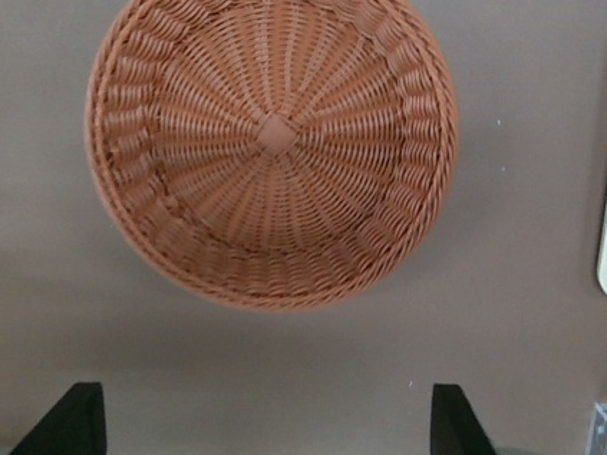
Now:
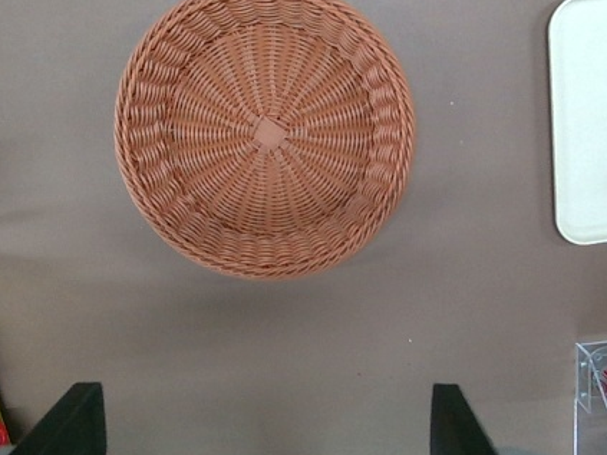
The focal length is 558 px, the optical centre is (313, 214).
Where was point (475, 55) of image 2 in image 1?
[536, 68]
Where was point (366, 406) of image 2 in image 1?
[352, 449]
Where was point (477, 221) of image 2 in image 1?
[507, 262]
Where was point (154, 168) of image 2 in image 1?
[132, 162]
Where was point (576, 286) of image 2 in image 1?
[606, 344]
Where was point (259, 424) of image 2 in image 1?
out of view
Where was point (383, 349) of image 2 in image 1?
[379, 390]
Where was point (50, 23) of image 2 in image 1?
out of view
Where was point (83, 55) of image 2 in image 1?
[56, 11]
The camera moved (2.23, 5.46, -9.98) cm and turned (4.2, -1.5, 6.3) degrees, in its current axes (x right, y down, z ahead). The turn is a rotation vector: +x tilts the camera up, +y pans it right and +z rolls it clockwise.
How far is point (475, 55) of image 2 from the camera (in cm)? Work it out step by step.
Same point in image 1: (536, 68)
Lens distortion: small
With the camera's turn undone = (536, 68) rotated by (-4.2, 1.5, -6.3) degrees = (534, 86)
Disparity in x = 534 - 475 = 59 px
Pixels from centre = 534 - 313 = 221 px
Depth = (focal length * move right - pixels from centre * move ahead) / disparity = (558 * 2.23 - 221 * (-9.98)) / 59 = (1244.34 - (-2205.58)) / 59 = 3449.92 / 59 = 58.5 cm
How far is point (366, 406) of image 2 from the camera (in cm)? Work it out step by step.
Same point in image 1: (352, 449)
Lens distortion: small
With the camera's turn undone = (352, 449) rotated by (-4.2, 1.5, -6.3) degrees = (397, 493)
Disparity in y = 493 - 406 = 87 px
Pixels from centre = 493 - 214 = 279 px
Depth = (focal length * move down - pixels from centre * move ahead) / disparity = (558 * 5.46 - 279 * (-9.98)) / 87 = (3046.68 - (-2784.42)) / 87 = 5831.1 / 87 = 67.0 cm
